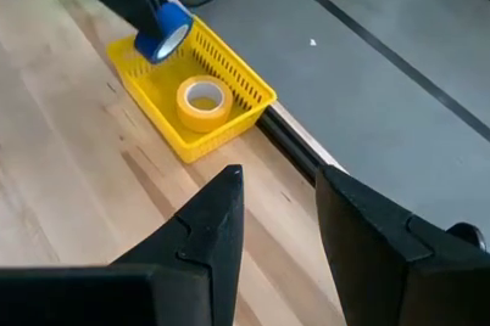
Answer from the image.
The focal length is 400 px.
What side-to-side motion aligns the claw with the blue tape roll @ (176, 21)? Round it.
3 inches left, roughly.
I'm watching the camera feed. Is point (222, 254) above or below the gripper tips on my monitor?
Point (222, 254) appears below the gripper tips in the frame.
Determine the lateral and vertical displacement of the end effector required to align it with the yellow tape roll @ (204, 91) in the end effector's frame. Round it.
To line the gripper up with the yellow tape roll @ (204, 91) in its own frame, it should move 2 inches left and 3 inches down.
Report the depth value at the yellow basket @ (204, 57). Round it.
The depth is 18 inches.
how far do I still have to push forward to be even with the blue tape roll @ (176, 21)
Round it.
About 12 inches, forward only.
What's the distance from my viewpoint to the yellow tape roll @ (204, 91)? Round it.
The camera is 17 inches from the yellow tape roll @ (204, 91).
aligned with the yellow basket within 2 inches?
no
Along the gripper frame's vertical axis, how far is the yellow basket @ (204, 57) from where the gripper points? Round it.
The up/down offset of the yellow basket @ (204, 57) from the tool axis, in gripper coordinates, is 2 inches down.
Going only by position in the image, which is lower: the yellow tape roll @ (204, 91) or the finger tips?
The finger tips are lower in the image.
